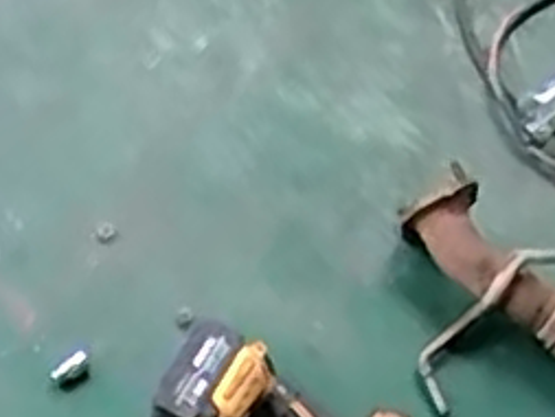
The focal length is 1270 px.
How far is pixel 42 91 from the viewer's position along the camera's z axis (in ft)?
5.137

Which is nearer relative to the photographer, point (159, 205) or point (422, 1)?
point (159, 205)

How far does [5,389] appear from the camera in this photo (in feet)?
4.349

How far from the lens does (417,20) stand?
1712 mm

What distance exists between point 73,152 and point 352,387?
444 millimetres

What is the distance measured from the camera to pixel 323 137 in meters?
1.603

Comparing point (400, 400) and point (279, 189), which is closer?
point (400, 400)

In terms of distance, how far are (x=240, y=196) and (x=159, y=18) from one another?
320 millimetres

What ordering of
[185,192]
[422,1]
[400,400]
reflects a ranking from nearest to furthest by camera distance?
[400,400]
[185,192]
[422,1]

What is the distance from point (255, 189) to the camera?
57.89 inches

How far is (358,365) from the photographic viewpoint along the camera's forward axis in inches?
53.69

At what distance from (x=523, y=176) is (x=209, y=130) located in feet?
1.259

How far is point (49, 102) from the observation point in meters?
1.557

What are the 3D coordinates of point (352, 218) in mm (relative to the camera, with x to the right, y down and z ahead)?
(87, 12, 1501)

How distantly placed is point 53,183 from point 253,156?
0.776 feet

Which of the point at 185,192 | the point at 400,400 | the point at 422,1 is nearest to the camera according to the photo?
the point at 400,400

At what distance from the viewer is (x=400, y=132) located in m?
1.517

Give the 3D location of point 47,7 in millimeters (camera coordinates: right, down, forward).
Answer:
(-299, -261, 1642)

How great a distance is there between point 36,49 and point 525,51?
2.113 ft

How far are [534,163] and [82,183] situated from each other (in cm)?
54.0

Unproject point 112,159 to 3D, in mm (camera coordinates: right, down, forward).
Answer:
(-196, -59, 1506)

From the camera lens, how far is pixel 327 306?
1.430 m

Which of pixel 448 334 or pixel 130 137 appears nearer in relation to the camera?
pixel 448 334
